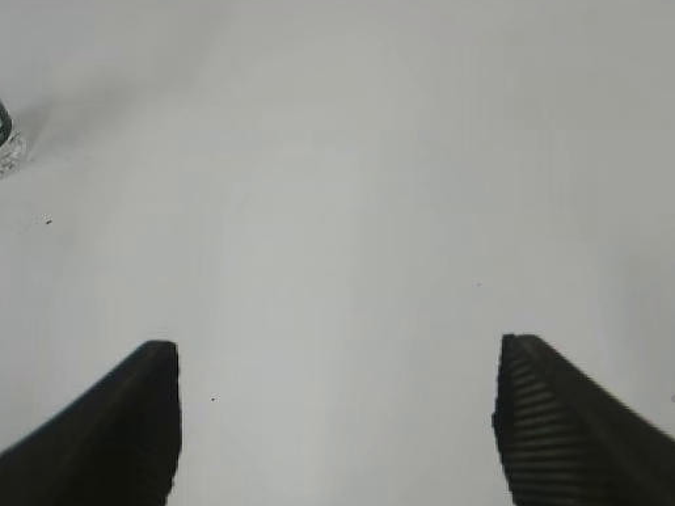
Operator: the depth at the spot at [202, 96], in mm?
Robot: Approximately 520 mm.
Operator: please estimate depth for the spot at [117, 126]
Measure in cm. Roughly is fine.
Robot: About 50 cm.
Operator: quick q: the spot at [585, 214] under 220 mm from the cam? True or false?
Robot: False.
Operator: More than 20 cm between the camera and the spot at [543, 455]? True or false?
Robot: False.
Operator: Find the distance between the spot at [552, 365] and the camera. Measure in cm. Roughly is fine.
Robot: Roughly 10 cm.
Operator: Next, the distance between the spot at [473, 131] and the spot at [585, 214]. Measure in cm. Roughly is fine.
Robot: ~11 cm
